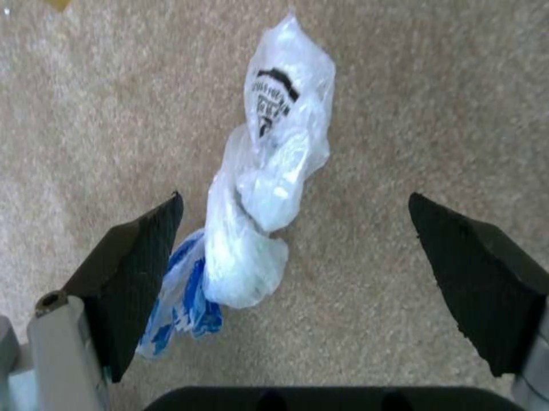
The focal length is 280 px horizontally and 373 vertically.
depth of the spot at pixel (215, 63) relative to the spot at pixel (397, 192), how much more 3.3 cm
Which of the two, the spot at pixel (30, 170) or the spot at pixel (331, 266), is further from the camera? the spot at pixel (30, 170)
How far is the spot at pixel (387, 373) from me, looking through this camera? 17.6 cm
How far is the spot at pixel (87, 200) from me, looking through this camera? 24.8 cm
how far is it the spot at pixel (334, 169) to the spot at pixel (397, 192) 4.0 cm
